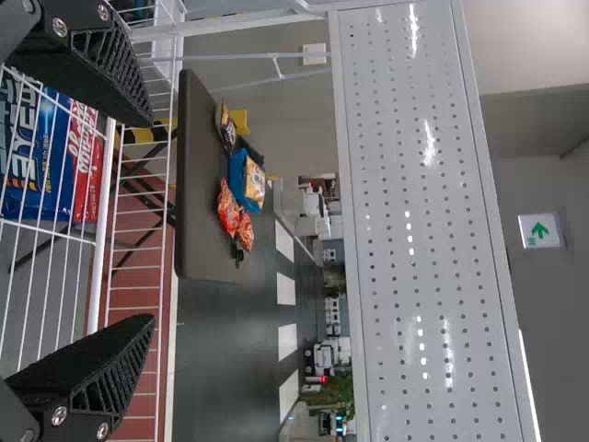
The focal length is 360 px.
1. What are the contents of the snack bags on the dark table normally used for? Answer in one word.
Eating
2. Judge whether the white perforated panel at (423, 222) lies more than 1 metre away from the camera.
nope
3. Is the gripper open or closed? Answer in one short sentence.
The gripper is open.
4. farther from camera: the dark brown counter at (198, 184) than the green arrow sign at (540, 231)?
nope
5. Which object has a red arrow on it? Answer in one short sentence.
No red arrow is visible; the arrow on the wall sign is green.
